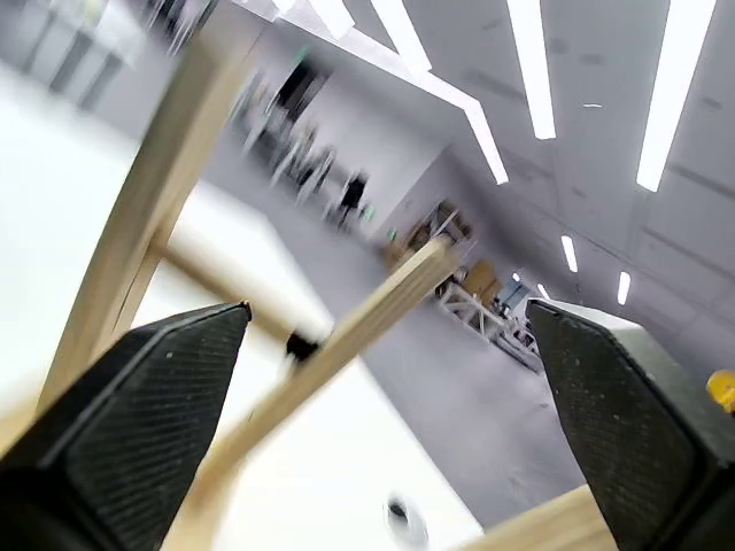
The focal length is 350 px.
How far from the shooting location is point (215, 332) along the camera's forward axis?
3.27 inches

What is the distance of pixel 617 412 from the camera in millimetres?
63

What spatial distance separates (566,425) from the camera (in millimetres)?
81

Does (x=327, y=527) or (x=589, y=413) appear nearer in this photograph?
(x=589, y=413)

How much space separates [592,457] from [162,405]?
85 millimetres

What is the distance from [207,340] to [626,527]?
90 millimetres

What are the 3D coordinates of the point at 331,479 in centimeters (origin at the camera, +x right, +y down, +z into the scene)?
(-5.0, 18.8, 35.0)

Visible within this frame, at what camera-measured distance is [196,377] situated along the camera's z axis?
0.245 ft

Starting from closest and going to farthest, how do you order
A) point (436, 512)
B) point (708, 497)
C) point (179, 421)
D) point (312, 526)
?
point (708, 497), point (179, 421), point (312, 526), point (436, 512)

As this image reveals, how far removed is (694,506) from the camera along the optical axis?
4.8cm

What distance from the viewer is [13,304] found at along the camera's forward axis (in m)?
0.27

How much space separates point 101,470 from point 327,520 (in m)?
0.31

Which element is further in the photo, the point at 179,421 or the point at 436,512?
the point at 436,512

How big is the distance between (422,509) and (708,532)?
416mm

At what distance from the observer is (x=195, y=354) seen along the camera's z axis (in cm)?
7.4

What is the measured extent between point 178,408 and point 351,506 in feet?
1.07

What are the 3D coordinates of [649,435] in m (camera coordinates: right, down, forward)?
(0.043, 0.023, 0.055)

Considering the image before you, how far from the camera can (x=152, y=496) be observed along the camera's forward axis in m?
0.06

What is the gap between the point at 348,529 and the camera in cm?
31.3

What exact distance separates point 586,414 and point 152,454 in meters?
0.08

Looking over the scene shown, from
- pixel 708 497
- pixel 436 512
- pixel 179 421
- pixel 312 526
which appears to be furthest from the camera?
pixel 436 512

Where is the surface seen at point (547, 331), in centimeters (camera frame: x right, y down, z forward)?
(4.2, 1.0, 8.9)

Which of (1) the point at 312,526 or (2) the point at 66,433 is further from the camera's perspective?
(1) the point at 312,526
